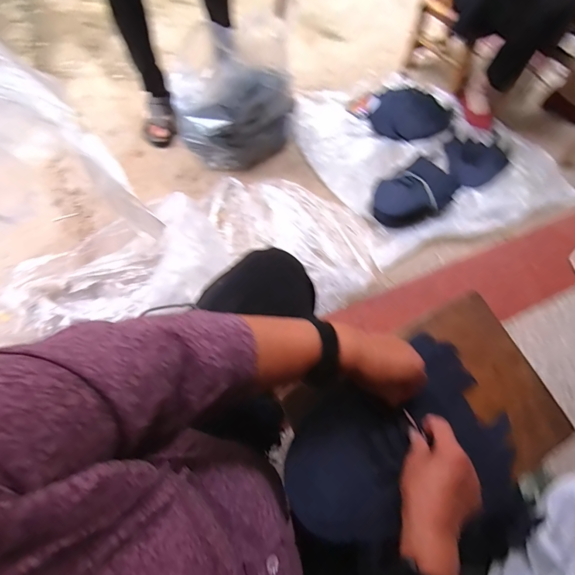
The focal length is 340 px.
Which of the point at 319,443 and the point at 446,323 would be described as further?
the point at 446,323

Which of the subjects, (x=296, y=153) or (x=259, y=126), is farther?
(x=296, y=153)

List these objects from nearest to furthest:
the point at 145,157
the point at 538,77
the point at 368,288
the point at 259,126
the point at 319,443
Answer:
1. the point at 319,443
2. the point at 368,288
3. the point at 259,126
4. the point at 145,157
5. the point at 538,77

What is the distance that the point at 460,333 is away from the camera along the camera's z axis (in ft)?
1.544

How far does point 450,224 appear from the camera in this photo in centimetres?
102.2

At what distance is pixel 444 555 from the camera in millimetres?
299

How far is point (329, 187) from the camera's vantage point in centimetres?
114.5

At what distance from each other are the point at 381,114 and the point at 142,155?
0.888 metres

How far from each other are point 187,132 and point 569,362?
1295 mm

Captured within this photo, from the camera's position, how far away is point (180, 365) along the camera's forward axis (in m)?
0.264

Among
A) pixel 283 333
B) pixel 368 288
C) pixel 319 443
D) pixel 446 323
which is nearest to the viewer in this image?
pixel 283 333

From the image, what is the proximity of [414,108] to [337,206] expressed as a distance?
21.98 inches

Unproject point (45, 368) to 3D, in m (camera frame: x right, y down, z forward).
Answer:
(-0.136, 0.046, 0.189)

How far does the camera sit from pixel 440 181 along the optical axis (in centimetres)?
106.0

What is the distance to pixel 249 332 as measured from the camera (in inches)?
11.96

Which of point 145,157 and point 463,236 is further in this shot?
point 145,157

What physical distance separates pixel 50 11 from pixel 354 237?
5.634ft

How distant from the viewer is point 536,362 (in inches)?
35.26

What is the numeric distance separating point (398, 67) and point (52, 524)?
68.51 inches

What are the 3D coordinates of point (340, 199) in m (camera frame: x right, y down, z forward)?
(0.177, -0.296, 1.122)

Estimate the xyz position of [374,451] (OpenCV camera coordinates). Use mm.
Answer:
(102, 192, 392)

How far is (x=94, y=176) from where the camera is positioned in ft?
1.220

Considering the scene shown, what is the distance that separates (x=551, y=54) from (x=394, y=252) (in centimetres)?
107.0
